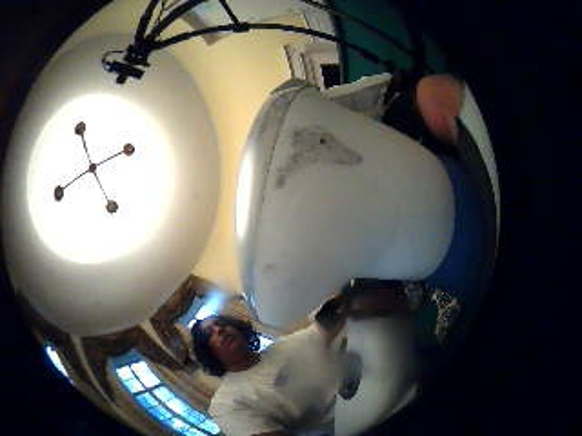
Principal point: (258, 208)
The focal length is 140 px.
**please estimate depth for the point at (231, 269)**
2.96 meters.

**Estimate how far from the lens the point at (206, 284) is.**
2.76 meters from the camera.

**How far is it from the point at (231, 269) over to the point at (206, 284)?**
Roughly 0.67 meters.

